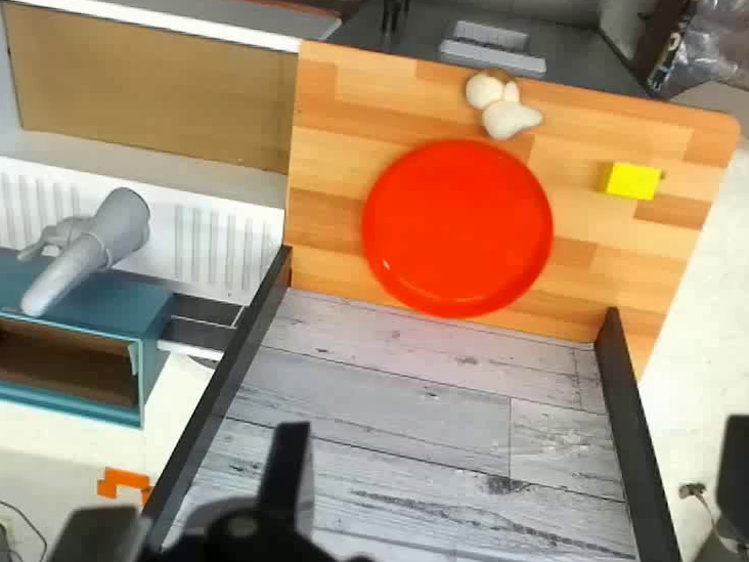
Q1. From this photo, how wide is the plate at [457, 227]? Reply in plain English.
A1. The span of the plate at [457, 227] from edge to edge is 186 mm.

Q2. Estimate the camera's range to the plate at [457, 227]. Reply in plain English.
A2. From the lens, the plate at [457, 227] is about 736 mm away.

